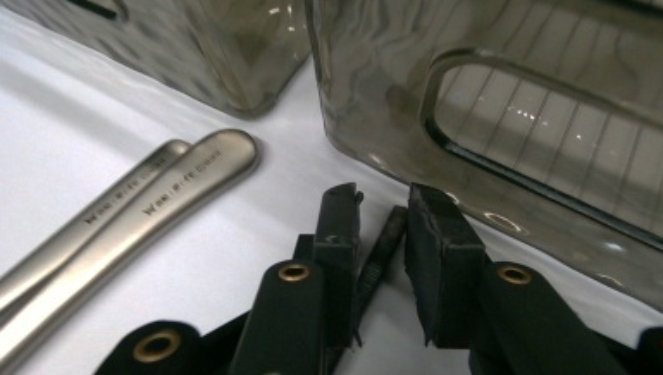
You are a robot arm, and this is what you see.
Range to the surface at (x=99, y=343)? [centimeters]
10.7
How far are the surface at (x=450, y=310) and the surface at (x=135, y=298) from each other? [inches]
3.6
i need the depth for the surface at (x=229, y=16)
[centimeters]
9.6
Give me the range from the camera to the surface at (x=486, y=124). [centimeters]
11.9
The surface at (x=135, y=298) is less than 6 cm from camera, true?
No.
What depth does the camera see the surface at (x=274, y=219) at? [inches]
4.7
